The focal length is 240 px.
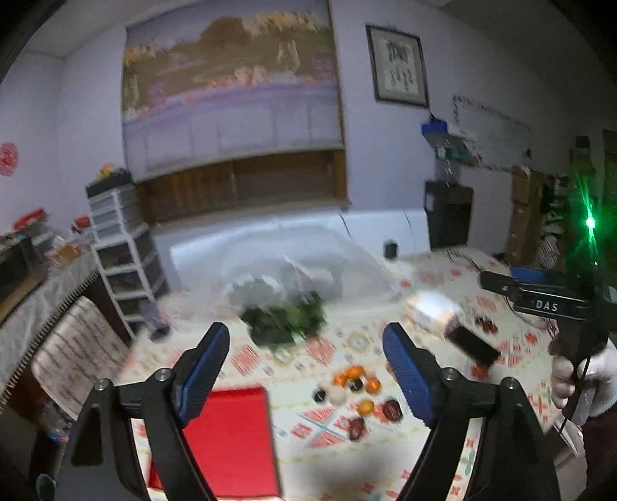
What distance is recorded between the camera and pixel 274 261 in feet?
2.412

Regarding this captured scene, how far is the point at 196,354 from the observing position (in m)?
0.092

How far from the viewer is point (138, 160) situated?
123.1 centimetres

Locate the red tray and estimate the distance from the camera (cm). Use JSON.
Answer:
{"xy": [231, 435], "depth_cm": 33.5}

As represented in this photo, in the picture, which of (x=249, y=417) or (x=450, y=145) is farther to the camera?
(x=450, y=145)

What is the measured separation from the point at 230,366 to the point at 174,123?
59.38 inches

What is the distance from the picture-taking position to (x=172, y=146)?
4.109ft

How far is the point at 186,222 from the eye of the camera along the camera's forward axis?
61.08 inches

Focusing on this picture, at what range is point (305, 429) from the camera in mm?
352

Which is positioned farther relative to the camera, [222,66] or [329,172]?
[329,172]

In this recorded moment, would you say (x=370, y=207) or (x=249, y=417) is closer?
(x=249, y=417)

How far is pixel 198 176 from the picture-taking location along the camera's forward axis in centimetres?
151.2

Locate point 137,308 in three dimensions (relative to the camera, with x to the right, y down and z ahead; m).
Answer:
(-1.246, 0.353, 1.402)

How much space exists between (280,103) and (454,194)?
1.360 m

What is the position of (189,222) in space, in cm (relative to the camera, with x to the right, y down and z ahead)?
(-84.7, -28.1, 155.9)

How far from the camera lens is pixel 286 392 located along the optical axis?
17.01 inches

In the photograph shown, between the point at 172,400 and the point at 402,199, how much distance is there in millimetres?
1880

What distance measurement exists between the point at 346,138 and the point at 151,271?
1.638 m
